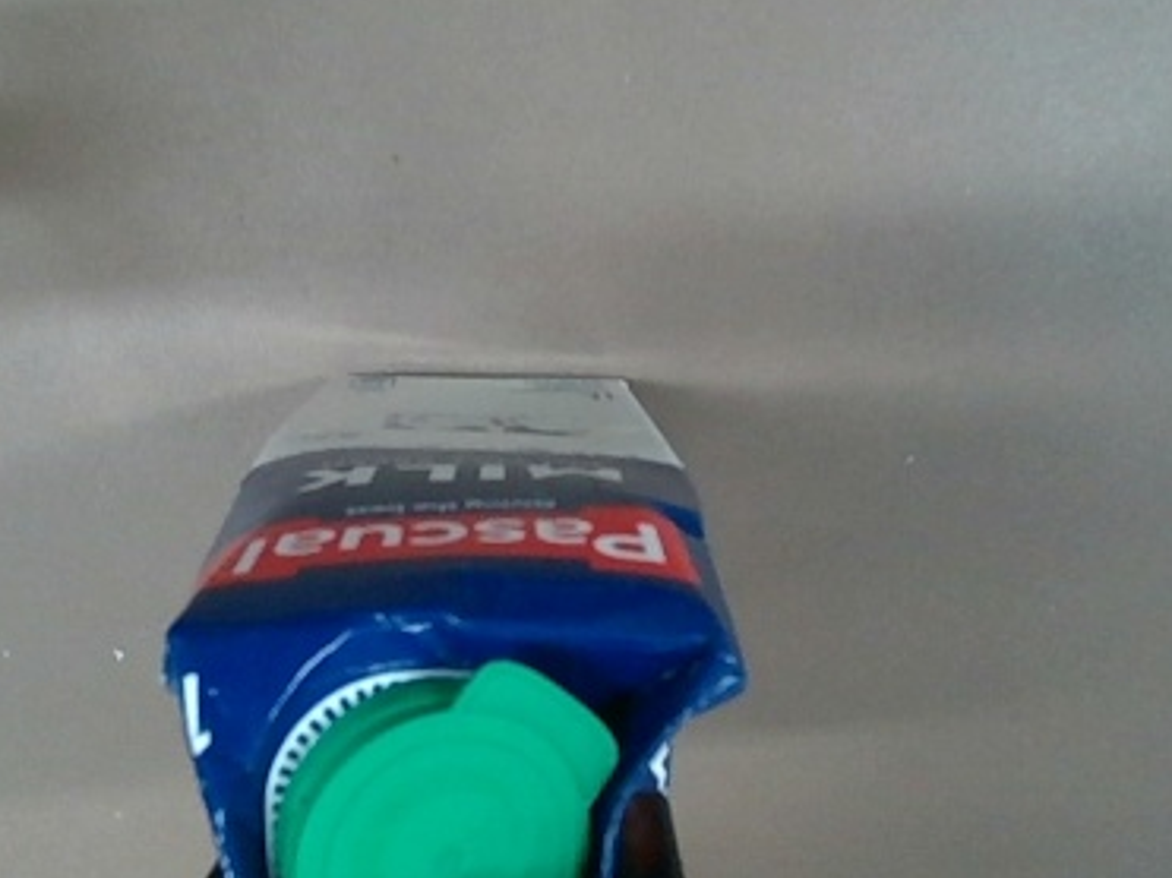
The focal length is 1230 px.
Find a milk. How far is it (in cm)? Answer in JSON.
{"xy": [453, 750], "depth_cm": 11.2}
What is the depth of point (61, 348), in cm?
31.2
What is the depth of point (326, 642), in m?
0.12
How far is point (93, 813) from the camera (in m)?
0.34
